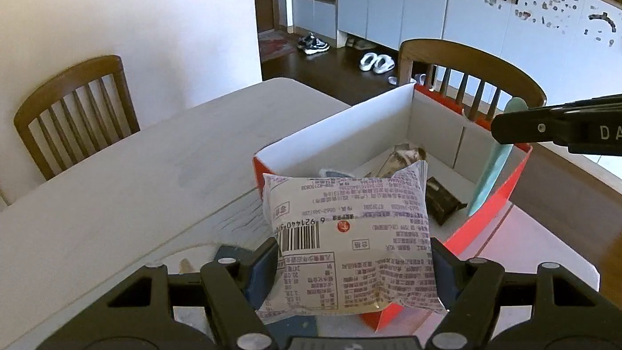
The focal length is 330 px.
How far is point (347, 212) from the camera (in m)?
0.124
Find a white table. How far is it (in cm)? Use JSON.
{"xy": [111, 179], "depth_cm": 45.8}
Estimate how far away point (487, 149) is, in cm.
44.3
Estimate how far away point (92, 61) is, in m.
0.811
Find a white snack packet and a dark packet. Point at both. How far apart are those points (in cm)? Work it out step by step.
White snack packet: pixel (351, 237), depth ≈ 12.0 cm
Dark packet: pixel (444, 201), depth ≈ 41.8 cm
Offset in the image plane ≈ 12.1 cm
Depth offset = 41.8 − 12.0 = 29.8 cm
Total distance = √(offset in the image plane² + depth offset²) = √(12.1² + 29.8²) = 32.2 cm
